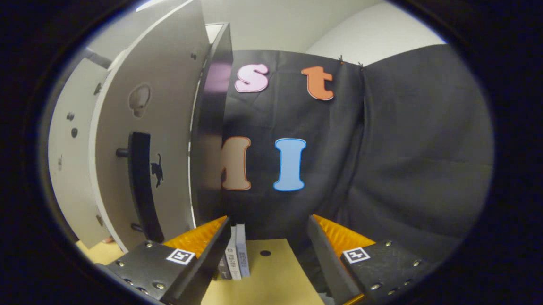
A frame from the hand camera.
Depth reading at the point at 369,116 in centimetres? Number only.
73.9

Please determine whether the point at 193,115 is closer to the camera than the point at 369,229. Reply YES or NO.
YES

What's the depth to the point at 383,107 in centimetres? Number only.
64.3

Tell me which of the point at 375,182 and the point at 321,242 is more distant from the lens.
point at 375,182

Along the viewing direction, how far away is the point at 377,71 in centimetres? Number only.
64.4

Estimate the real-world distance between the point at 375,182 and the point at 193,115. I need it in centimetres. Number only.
87.8

